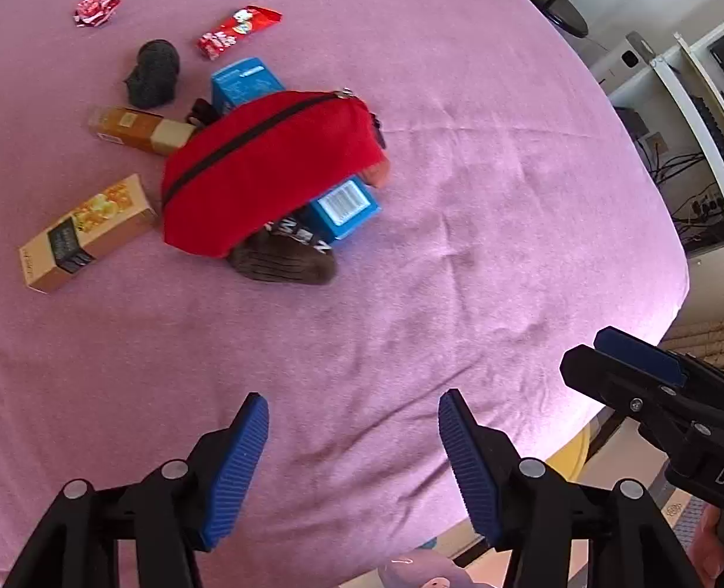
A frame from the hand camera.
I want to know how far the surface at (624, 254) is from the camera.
39.4 cm

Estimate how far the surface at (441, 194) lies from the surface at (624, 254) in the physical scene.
28.8 cm

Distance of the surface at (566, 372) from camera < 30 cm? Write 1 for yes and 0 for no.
1

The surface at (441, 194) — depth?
33.8 cm

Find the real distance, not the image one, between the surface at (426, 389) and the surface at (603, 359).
18.5 cm

